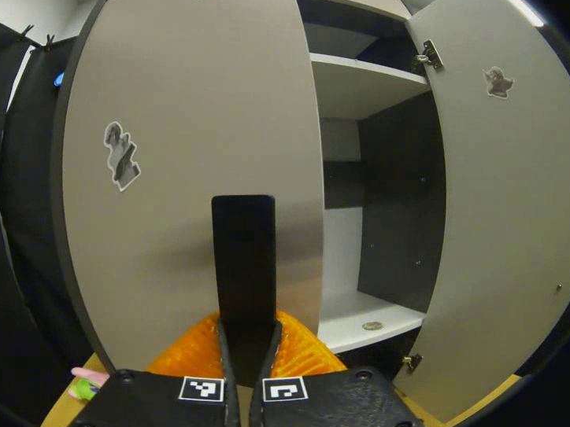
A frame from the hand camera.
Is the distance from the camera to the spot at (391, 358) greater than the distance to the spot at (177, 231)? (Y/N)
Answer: Y
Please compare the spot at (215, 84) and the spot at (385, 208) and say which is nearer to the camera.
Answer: spot at (215, 84)
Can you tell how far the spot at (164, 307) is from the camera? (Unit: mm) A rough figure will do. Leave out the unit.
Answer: 206
